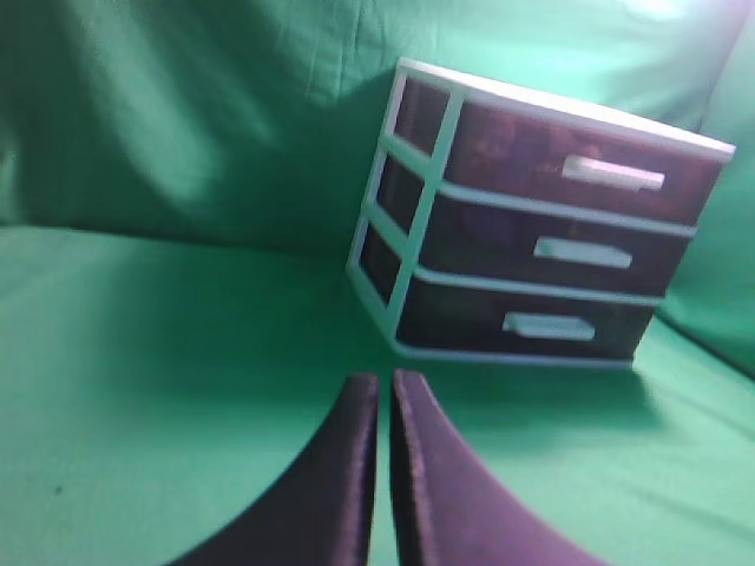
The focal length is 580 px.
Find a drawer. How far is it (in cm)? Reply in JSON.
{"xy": [507, 147], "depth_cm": 56.5}
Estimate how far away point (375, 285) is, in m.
0.715
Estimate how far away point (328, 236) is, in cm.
80.2
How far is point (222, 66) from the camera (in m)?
0.675
